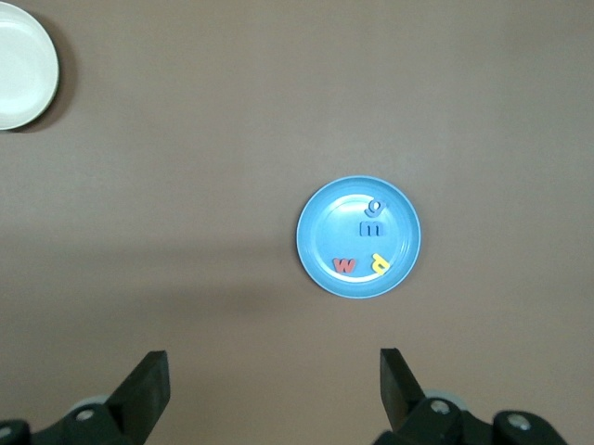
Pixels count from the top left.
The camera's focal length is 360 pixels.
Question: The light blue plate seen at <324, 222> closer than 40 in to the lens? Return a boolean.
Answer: True

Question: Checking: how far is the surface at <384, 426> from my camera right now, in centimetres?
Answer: The surface at <384, 426> lies at roughly 61.2 cm from the camera.

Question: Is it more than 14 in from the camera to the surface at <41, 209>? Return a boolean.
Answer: True

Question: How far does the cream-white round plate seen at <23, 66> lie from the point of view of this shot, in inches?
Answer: The range from the camera to the cream-white round plate seen at <23, 66> is 23.0 in.

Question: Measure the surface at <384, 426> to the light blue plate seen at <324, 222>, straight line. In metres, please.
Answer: The estimated distance from the light blue plate seen at <324, 222> to the surface at <384, 426> is 0.367 m.

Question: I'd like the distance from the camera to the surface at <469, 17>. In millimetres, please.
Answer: The camera sees the surface at <469, 17> at a depth of 564 mm.

